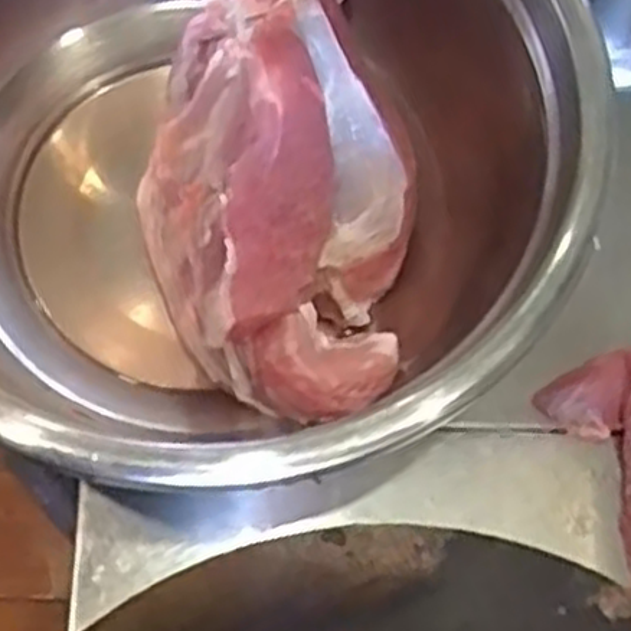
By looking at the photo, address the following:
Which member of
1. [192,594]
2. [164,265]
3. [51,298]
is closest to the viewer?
[192,594]

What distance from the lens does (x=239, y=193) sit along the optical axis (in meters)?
0.37

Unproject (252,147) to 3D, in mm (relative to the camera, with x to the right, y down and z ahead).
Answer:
(-24, -64, 377)

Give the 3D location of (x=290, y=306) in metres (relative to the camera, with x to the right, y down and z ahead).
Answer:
(-0.009, -0.004, 0.363)

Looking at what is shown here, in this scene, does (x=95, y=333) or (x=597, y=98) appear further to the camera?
(x=95, y=333)

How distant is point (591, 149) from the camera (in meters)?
0.35

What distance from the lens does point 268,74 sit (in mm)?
382

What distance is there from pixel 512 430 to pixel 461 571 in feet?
0.28

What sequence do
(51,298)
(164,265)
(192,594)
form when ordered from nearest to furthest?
(192,594), (164,265), (51,298)

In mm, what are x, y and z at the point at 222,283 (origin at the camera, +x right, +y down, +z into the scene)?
(-34, -12, 355)

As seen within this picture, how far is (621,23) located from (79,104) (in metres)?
0.27

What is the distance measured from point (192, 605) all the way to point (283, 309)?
0.11 meters

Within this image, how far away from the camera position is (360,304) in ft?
1.41

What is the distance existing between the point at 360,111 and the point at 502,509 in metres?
0.18

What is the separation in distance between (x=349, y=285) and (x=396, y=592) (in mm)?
126

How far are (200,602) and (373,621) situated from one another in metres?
0.06

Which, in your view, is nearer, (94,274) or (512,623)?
(512,623)

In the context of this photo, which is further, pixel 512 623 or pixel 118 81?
pixel 118 81

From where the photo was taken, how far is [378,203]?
0.40m

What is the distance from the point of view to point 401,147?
408mm

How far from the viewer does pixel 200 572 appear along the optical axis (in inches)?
13.82

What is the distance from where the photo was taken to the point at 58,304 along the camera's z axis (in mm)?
469

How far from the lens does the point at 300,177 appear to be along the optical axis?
0.38 metres
